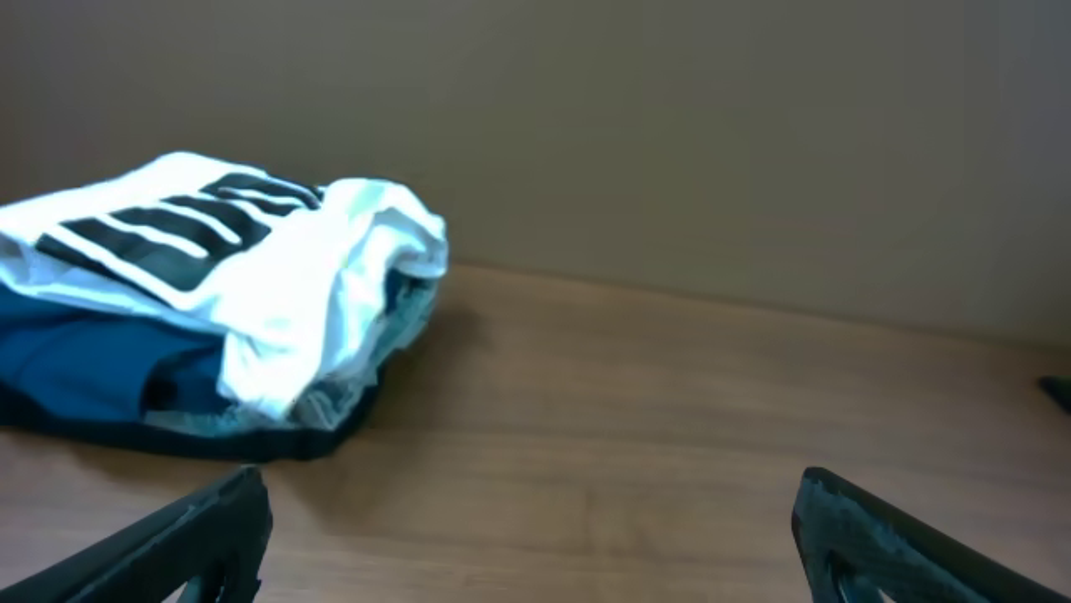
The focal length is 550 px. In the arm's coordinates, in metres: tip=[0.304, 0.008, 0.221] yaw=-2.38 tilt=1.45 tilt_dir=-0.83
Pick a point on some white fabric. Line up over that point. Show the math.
White fabric: at (292, 302)
Spot straight below the gripper: below the picture
Error right in the picture ≈ -0.118 m
Error up in the picture ≈ 0.190 m
Picture right, in the arm's axes = (cos(yaw), sin(yaw)) = (cos(-2.38), sin(-2.38)) = (-0.724, -0.690)
Picture up, in the arm's axes = (-sin(yaw), cos(yaw)) = (0.690, -0.724)
Move = error right · picture right + error up · picture up = -0.118 · (-0.724, -0.690) + 0.190 · (0.690, -0.724) = (0.217, -0.056) m
Target = tip + move = (0.304, 0.008) + (0.217, -0.056) = (0.521, -0.048) m
Length of the move = √(0.217² + (-0.056)²) = 0.224 m
Lined up already (within 0.02 m)? 0.224 ≥ 0.02, so no
